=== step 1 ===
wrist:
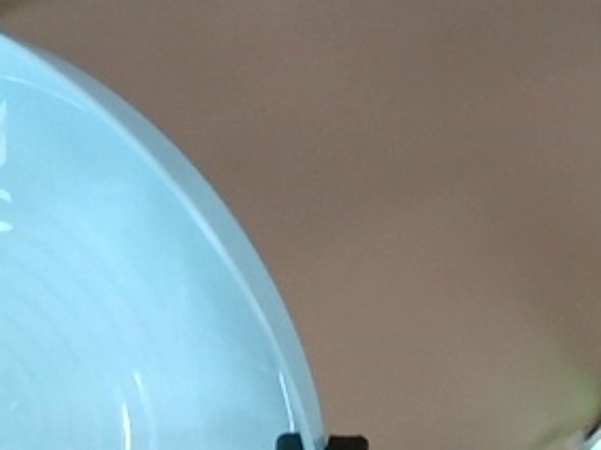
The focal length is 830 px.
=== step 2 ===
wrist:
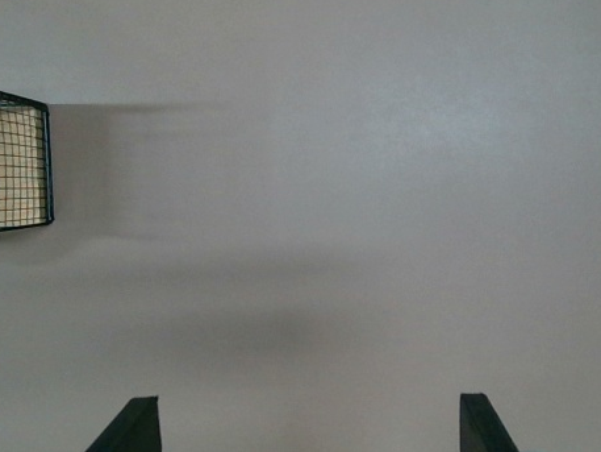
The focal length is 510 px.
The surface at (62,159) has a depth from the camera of 69.1 centimetres.
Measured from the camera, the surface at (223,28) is 65.1 centimetres away.
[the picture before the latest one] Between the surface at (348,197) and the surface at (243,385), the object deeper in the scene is the surface at (348,197).
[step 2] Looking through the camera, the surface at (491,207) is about 63.2 centimetres away.
